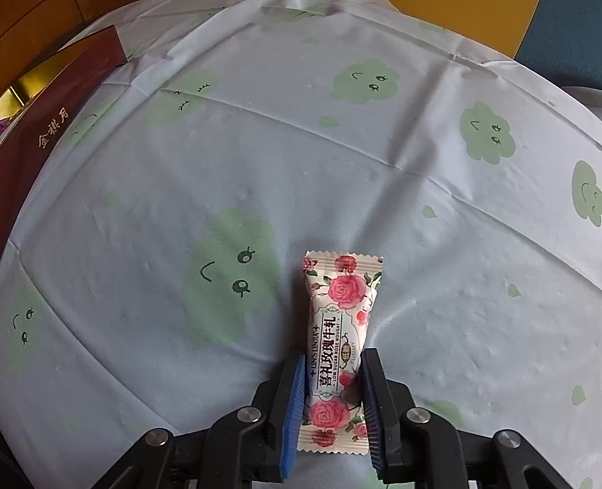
the surface at (130, 184) z-depth: 6.5 inches
farther from viewpoint the surface at (274, 305) vs the surface at (435, 77): the surface at (435, 77)
sensor-to-surface at (277, 223) distance: 5.8 inches
the surface at (271, 27) vs the surface at (446, 385) nearer: the surface at (446, 385)
the surface at (480, 299) depth value: 4.9 inches
